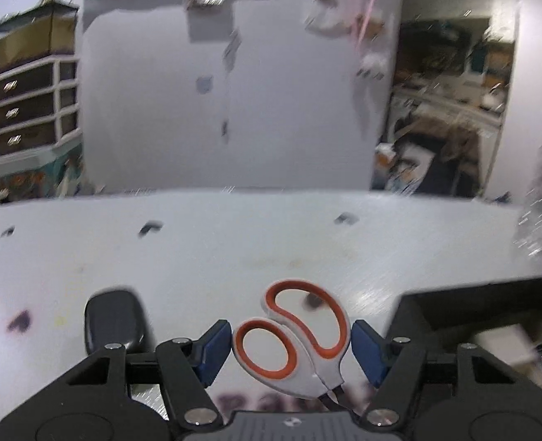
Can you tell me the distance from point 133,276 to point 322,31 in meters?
0.995

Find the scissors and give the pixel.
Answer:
[292,350]

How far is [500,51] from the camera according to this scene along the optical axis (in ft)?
5.463

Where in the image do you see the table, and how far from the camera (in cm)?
[168, 251], 32.5 cm

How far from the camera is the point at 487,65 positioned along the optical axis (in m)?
1.811

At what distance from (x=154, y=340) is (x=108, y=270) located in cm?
11.3

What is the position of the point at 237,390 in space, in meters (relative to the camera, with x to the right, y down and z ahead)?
(-0.024, 0.113, 0.184)

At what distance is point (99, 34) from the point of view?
31.73 inches

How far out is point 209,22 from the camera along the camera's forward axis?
33.98 inches

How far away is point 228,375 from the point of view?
0.639ft

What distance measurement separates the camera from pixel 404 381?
0.068m

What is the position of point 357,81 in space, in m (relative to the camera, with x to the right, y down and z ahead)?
(0.303, -0.512, 1.013)

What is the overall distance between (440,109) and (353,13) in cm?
166.1

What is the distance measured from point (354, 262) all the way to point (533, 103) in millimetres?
1811

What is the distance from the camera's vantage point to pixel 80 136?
95.0 centimetres

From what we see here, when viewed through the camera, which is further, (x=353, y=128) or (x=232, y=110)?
(x=353, y=128)

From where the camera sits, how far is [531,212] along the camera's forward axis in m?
0.364

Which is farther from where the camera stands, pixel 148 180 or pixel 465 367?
pixel 148 180

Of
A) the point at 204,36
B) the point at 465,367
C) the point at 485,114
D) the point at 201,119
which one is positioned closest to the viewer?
the point at 465,367
